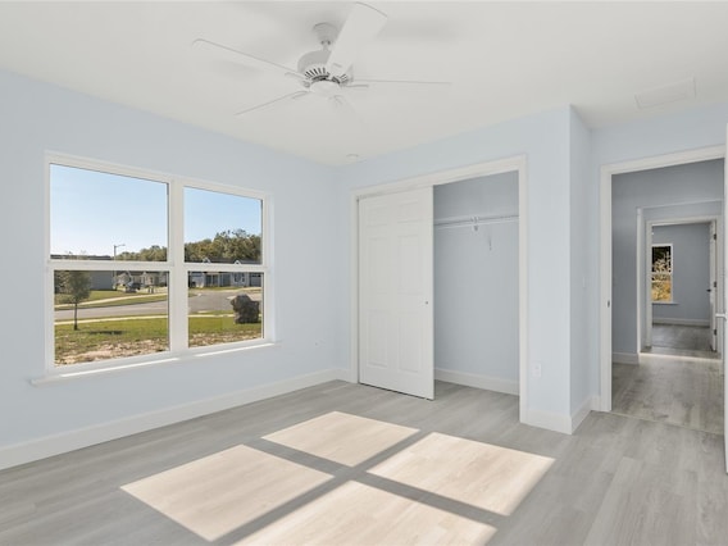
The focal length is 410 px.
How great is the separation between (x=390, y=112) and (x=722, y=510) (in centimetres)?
334

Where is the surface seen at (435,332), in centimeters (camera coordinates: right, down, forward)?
(87, 73, 505)

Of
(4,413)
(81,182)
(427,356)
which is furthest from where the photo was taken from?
(427,356)

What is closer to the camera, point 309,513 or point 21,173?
point 309,513

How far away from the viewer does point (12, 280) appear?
2721mm

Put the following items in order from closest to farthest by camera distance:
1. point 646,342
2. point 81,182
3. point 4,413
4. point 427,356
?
point 4,413 → point 81,182 → point 427,356 → point 646,342

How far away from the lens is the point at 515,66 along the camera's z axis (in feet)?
8.93

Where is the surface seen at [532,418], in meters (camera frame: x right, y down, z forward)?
(1.42, 1.22, 3.50)

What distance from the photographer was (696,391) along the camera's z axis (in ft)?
14.6

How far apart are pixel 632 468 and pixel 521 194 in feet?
7.17

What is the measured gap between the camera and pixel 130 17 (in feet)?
7.15

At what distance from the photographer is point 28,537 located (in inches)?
78.3

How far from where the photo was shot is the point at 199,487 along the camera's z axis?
246cm

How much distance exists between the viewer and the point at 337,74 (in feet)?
7.59

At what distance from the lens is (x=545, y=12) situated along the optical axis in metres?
2.16

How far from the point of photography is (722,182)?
17.7 feet

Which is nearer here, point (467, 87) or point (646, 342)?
point (467, 87)

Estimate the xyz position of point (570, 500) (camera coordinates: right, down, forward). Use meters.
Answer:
(1.15, 1.27, 2.32)

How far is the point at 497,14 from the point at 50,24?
7.97ft

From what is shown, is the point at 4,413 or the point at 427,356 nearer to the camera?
the point at 4,413

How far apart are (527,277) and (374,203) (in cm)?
198

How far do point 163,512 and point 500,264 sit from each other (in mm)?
3732

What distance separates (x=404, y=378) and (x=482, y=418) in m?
1.06
